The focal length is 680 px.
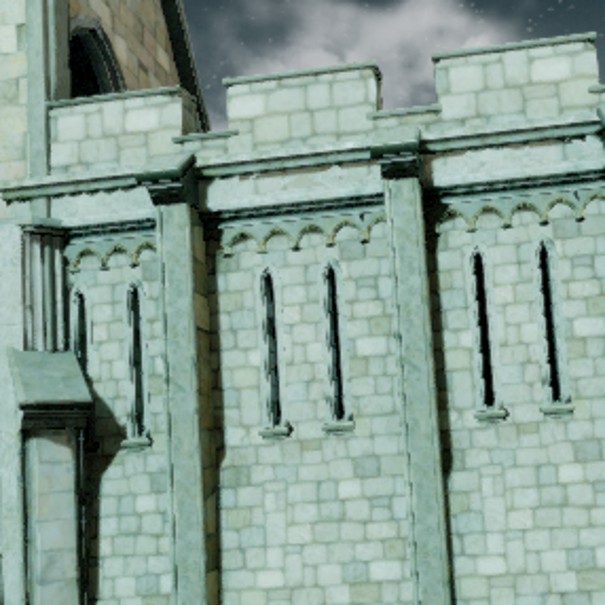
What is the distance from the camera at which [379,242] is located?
408 inches

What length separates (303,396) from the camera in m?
10.2

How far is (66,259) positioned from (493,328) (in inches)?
267

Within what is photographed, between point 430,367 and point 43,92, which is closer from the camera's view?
point 430,367

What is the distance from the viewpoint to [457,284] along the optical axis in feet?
32.4

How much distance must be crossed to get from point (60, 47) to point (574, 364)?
381 inches

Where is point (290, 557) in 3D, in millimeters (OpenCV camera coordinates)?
(-149, 3709, 9639)

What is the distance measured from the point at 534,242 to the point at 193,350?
518 centimetres

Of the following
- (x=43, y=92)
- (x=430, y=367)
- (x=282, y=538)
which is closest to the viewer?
(x=430, y=367)

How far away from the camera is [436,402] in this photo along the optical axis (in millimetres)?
9430

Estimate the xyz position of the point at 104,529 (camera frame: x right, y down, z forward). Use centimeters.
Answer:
(-289, 346, 1058)

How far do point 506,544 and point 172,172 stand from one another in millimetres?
7062

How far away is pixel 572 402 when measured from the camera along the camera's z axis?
29.7 feet

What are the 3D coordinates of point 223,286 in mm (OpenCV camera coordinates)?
(-1117, -183, 10922)

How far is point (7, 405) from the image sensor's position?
10913 millimetres

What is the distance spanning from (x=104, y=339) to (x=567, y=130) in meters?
7.66

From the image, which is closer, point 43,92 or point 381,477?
point 381,477

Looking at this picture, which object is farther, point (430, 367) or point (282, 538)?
point (282, 538)

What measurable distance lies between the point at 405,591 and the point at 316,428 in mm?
2689

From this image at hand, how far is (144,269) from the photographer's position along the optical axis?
37.3 feet

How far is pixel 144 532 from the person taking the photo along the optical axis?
409 inches

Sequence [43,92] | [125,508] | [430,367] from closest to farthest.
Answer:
[430,367]
[125,508]
[43,92]

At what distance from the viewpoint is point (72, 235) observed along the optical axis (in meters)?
11.7
